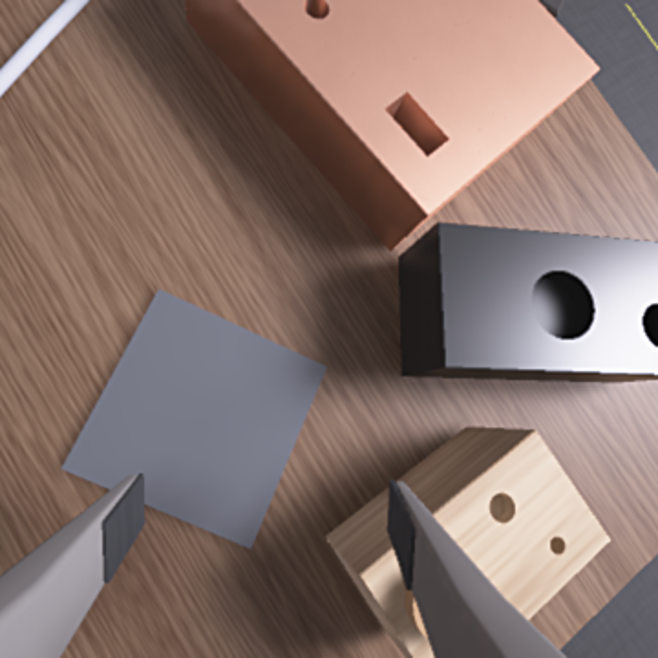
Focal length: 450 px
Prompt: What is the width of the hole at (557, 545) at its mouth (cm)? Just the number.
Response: 0.6

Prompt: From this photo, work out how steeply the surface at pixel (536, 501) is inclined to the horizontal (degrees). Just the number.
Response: 0

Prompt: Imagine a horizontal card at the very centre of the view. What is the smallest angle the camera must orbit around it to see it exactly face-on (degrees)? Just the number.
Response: 17

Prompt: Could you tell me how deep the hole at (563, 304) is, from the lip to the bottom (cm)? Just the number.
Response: 1.1

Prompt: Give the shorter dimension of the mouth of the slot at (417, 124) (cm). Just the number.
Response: 1.5

